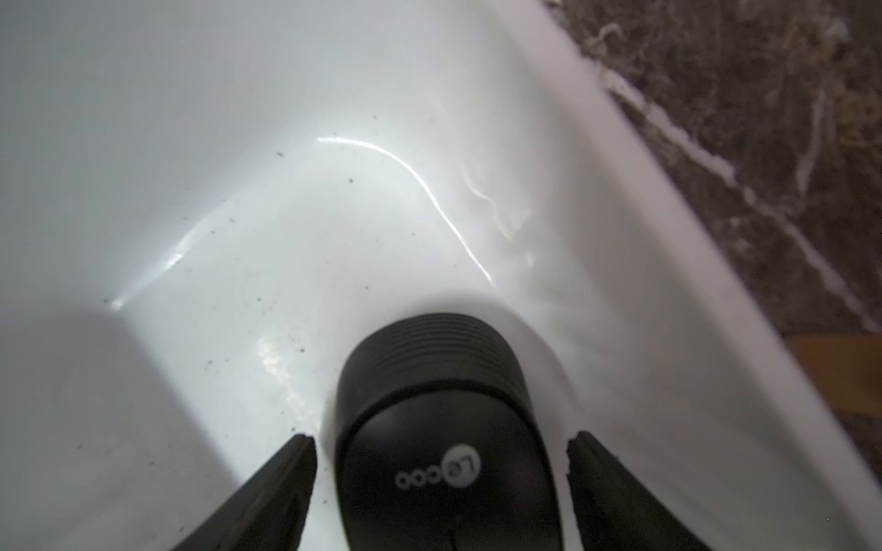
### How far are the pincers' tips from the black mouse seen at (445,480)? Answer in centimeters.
The fingertips are 2.0 centimeters from the black mouse seen at (445,480).

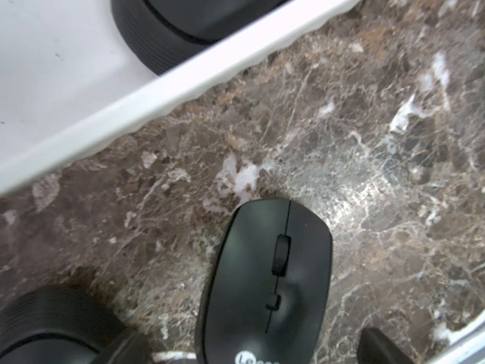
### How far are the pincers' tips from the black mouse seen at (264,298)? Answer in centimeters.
The fingertips are 2.3 centimeters from the black mouse seen at (264,298).

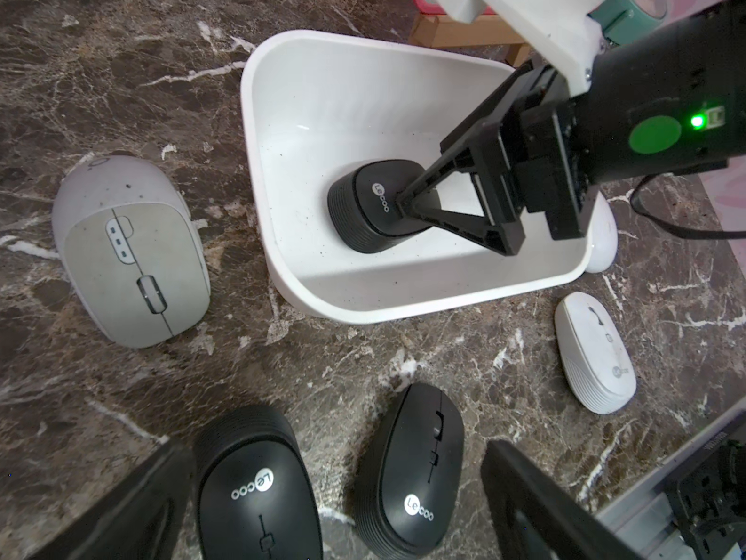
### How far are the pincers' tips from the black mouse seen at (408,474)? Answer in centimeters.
The fingertips are 11.4 centimeters from the black mouse seen at (408,474).

